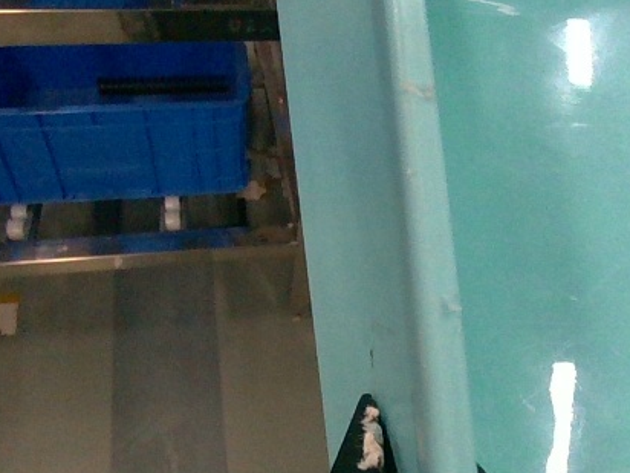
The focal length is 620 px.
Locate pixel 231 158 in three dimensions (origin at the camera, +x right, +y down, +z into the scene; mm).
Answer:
(-124, -115, 938)

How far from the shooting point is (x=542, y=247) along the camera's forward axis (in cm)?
16.6

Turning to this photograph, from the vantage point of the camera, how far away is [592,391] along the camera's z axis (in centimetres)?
16.1

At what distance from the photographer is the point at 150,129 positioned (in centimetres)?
85.9

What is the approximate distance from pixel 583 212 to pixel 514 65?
45mm

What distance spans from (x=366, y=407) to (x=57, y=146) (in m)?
0.88

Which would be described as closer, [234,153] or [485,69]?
[485,69]

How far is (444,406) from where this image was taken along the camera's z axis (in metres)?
0.06

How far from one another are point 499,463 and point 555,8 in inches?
5.04

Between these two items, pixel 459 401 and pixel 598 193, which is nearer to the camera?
pixel 459 401

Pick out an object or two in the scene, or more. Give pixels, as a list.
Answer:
- dark blue ribbed crate [89,114]

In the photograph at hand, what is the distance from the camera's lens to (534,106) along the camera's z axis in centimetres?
17.2

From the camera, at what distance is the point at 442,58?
16.8 cm

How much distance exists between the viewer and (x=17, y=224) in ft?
3.39

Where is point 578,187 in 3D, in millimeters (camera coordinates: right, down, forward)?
(74, -14, 171)

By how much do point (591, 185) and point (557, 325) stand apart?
4.1 cm

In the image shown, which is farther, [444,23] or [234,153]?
[234,153]

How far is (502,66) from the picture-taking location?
0.567 feet
